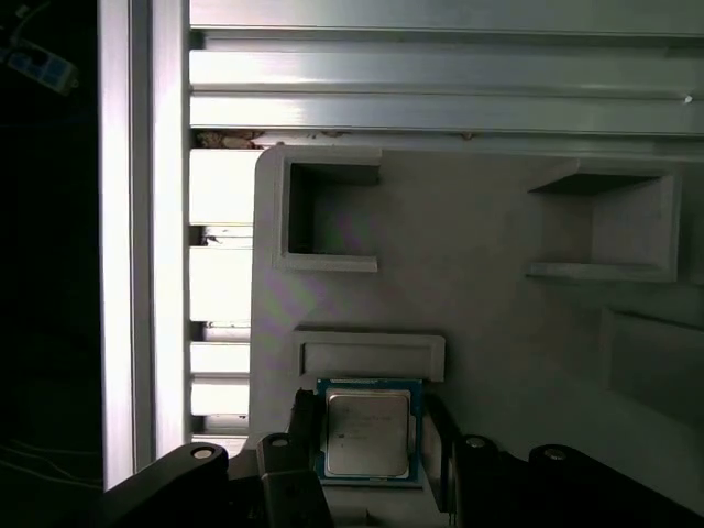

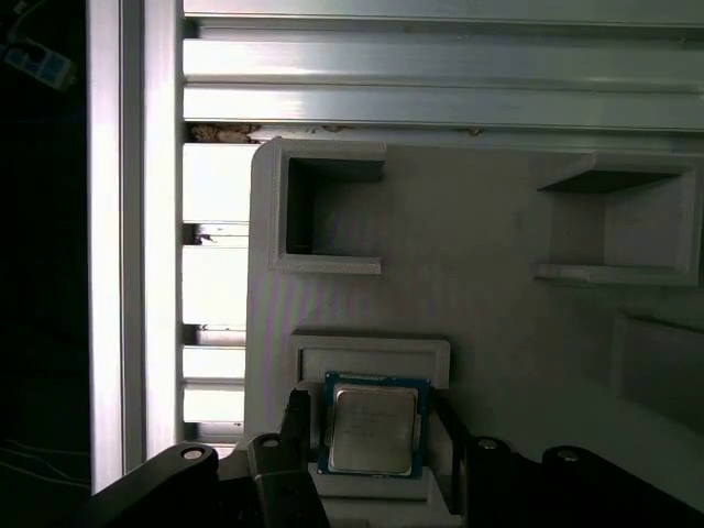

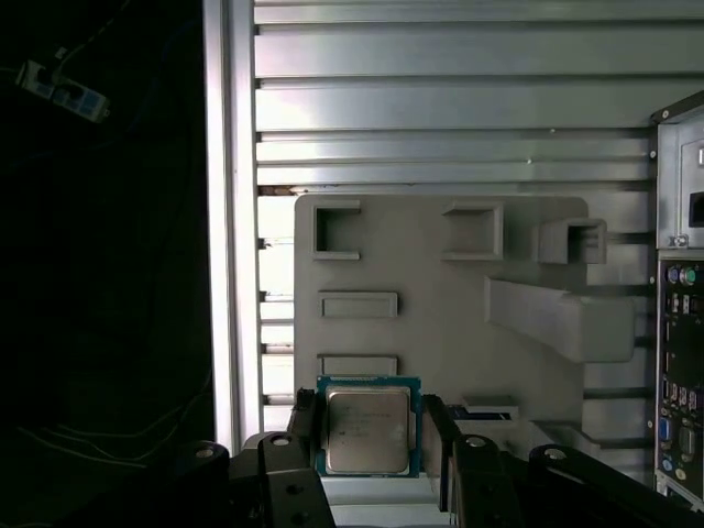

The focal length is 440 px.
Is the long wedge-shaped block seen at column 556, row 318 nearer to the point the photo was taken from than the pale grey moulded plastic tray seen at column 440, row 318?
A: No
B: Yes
B
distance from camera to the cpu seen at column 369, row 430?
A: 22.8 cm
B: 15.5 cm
B
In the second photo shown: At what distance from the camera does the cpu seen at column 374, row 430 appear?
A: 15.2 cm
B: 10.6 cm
A
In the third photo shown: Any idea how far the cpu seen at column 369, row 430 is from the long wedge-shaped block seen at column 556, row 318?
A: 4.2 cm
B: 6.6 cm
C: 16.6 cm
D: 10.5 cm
D
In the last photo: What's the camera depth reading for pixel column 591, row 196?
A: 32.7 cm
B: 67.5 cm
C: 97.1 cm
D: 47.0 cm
A
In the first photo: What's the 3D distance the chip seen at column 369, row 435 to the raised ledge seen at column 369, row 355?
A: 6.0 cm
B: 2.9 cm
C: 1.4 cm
B
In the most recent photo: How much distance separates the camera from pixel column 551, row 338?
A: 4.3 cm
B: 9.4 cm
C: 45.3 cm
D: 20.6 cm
D
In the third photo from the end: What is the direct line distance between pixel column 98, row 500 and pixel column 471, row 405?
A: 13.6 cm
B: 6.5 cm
A
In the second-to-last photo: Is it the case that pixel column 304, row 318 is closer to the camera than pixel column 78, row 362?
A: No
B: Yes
B
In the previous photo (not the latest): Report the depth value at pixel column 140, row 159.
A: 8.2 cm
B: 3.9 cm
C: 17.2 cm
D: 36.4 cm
C
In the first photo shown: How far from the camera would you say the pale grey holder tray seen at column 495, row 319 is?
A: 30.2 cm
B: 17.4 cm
B
